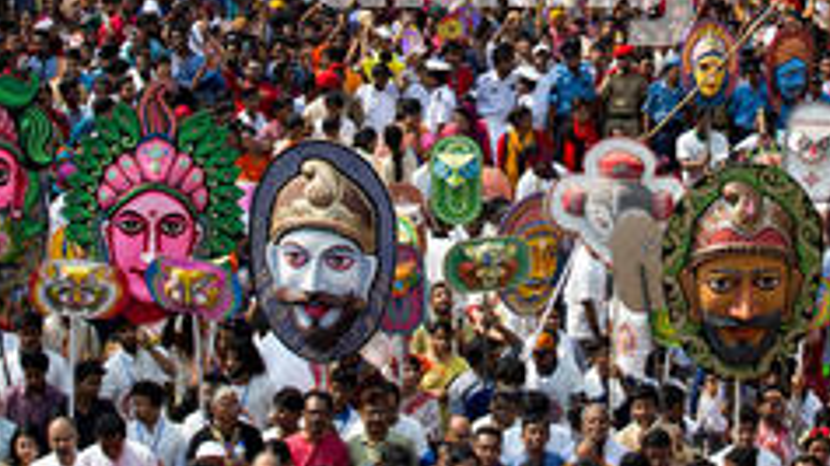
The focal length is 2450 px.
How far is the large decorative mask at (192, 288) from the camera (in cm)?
986.7
